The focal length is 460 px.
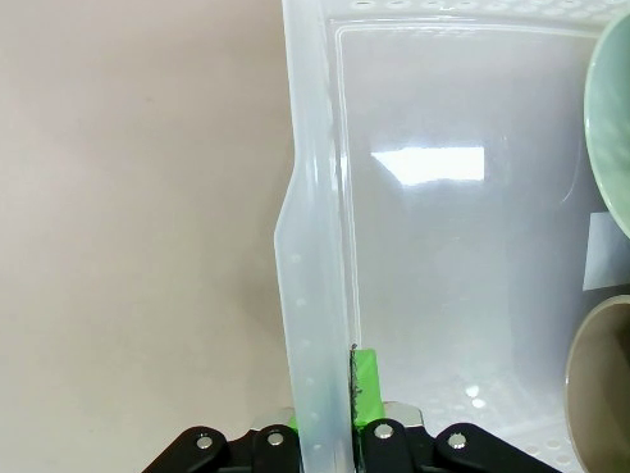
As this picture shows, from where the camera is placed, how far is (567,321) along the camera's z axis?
204mm

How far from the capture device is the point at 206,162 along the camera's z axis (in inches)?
7.55

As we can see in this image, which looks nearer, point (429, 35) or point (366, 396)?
point (366, 396)

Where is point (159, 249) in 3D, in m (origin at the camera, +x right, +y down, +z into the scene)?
(-0.071, 0.006, 0.204)

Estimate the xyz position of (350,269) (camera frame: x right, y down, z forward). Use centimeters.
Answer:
(1.5, 1.4, 20.0)

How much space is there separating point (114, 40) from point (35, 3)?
2.09 inches

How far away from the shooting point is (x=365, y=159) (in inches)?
7.40

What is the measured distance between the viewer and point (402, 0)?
14.6 cm

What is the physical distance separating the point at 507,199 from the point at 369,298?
2.96 inches

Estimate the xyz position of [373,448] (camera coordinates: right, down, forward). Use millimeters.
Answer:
(13, 47, 96)

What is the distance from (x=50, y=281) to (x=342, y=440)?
0.597 feet

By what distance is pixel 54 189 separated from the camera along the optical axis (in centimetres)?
20.0

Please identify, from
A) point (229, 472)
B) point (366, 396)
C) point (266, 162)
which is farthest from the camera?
point (266, 162)

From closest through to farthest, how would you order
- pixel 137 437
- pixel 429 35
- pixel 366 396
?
pixel 366 396 < pixel 429 35 < pixel 137 437

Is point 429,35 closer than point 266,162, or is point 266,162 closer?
point 429,35

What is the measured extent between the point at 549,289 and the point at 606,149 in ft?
0.24

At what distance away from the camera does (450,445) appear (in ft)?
0.30

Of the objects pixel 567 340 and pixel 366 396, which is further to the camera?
pixel 567 340

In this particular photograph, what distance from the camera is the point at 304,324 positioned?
10.0 cm

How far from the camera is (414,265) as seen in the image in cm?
20.0

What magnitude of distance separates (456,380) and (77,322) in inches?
7.71

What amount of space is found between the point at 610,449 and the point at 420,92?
0.574 ft

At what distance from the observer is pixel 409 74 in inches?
6.95
